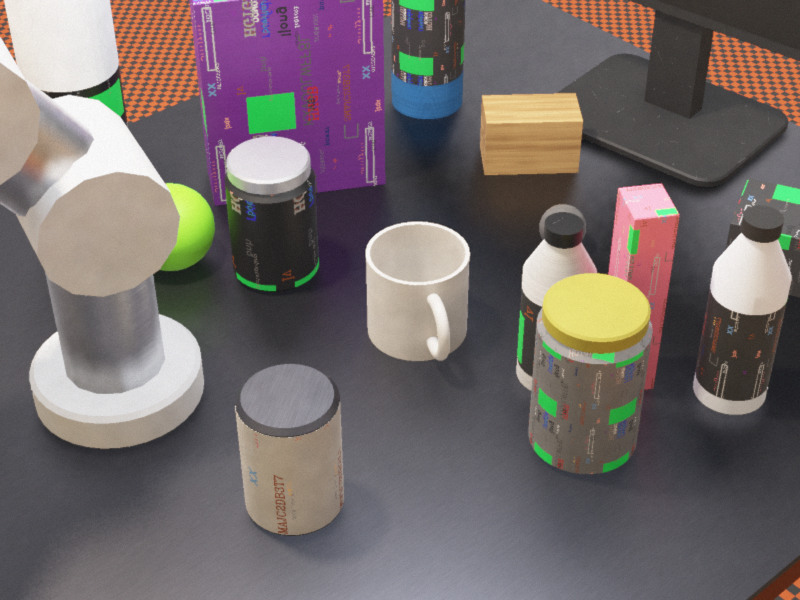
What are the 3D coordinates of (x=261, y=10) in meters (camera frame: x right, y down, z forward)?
(-0.122, -0.255, 1.239)

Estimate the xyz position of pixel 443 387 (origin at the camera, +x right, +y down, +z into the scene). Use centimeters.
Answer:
(3.6, 7.2, 115.7)

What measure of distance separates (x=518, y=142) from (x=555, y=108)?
5.0 cm

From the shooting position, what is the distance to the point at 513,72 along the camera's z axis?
1.553 m

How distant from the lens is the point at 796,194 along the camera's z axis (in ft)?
4.135

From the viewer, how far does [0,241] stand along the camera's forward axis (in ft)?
4.312

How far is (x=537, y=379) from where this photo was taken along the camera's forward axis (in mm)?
1051

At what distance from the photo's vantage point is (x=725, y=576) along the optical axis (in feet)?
3.290

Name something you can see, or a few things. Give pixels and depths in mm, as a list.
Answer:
- monitor (677, 93): 1452 mm
- jar (589, 373): 1008 mm

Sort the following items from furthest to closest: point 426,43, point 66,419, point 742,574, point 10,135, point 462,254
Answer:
point 426,43 > point 462,254 > point 66,419 > point 742,574 > point 10,135

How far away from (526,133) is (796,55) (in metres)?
0.263

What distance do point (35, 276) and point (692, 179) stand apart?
0.633 m

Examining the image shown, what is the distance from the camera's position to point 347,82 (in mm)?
1303

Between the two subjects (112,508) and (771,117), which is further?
(771,117)

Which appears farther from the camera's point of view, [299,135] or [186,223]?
[299,135]

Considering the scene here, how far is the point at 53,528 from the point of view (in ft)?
3.411

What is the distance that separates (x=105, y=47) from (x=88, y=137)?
0.262m

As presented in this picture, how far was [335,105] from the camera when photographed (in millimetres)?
1316
